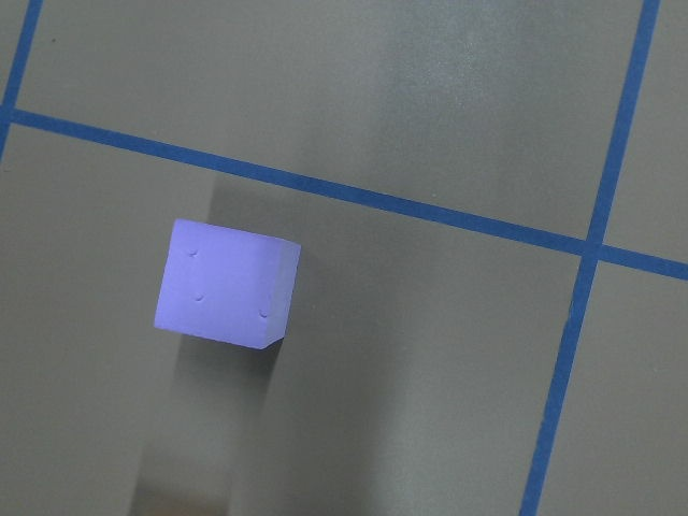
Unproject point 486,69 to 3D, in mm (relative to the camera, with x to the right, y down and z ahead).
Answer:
(91, -120, 317)

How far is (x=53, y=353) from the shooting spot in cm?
33.5

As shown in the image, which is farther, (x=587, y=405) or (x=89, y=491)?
(x=89, y=491)

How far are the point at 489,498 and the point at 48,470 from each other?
29.1 cm

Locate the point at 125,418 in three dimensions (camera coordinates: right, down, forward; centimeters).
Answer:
(-14.6, 10.8, 32.9)

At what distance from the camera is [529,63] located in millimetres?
315

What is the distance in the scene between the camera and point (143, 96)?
336mm

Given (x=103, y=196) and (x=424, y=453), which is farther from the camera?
(x=103, y=196)

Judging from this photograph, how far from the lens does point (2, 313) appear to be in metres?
0.339

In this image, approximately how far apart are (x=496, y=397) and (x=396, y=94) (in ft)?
0.667

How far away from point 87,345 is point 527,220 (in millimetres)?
300

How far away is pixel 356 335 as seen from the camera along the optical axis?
0.319m

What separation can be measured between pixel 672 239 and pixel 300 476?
0.908 ft

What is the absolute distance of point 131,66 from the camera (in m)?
0.337

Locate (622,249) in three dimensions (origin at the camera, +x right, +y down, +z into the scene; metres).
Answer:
(0.173, -0.004, 0.307)

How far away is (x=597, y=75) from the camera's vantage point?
31.1 centimetres

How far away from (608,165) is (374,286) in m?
0.165

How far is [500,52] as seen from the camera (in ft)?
1.039

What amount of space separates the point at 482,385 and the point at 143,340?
0.730 feet

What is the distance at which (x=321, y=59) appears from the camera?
1.070ft
